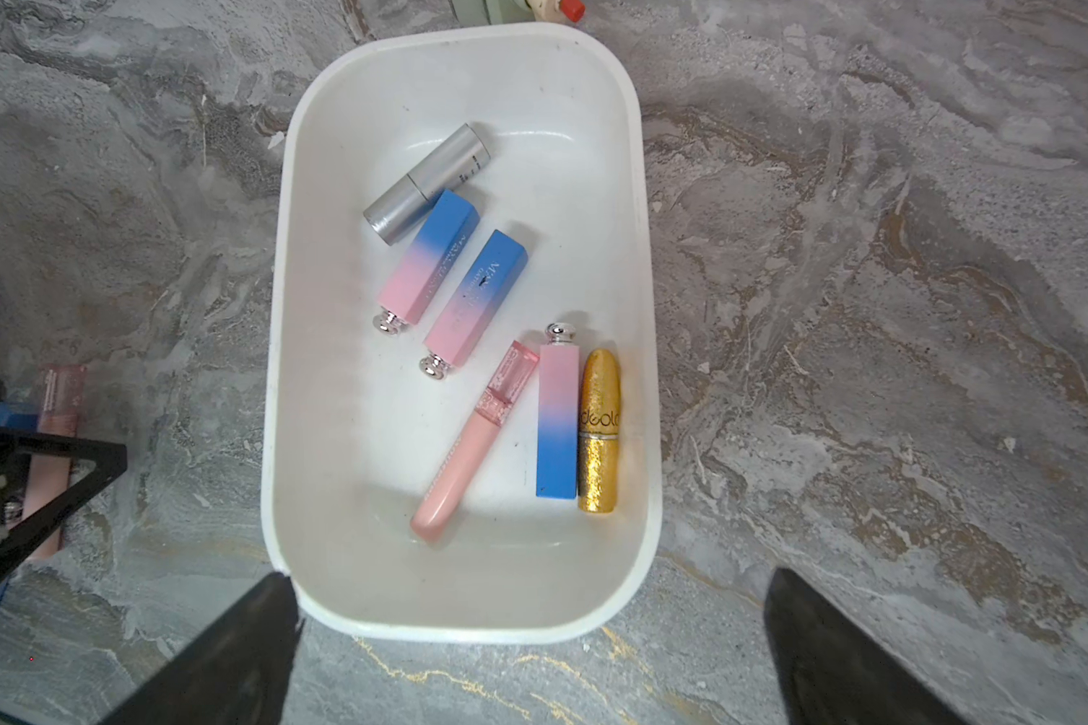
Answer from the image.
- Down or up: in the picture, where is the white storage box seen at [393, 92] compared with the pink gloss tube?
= up
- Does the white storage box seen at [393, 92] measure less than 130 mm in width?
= No
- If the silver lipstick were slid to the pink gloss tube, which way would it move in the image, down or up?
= down
